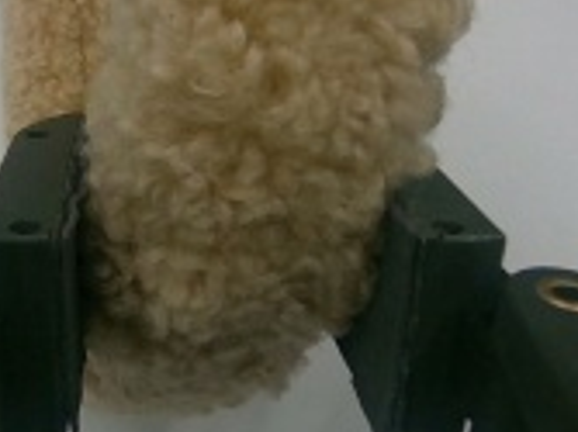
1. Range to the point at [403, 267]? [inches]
3.4in
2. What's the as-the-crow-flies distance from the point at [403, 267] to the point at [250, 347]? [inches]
0.9in
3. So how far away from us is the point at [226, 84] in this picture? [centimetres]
8.0cm
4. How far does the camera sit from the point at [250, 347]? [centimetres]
9.4cm
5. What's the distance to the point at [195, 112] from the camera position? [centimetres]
8.1cm
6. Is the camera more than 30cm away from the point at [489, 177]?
no
